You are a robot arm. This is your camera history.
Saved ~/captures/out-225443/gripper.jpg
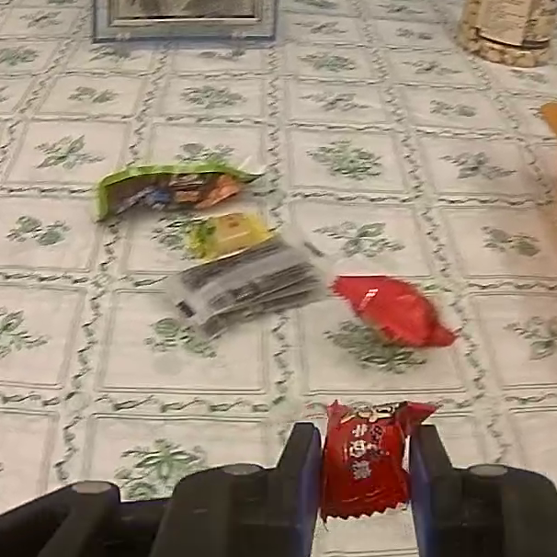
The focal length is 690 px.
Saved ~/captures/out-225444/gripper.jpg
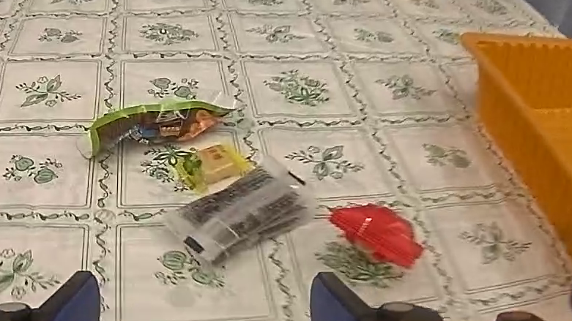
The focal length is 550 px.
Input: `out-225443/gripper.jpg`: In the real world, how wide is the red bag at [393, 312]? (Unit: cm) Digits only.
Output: 2.9
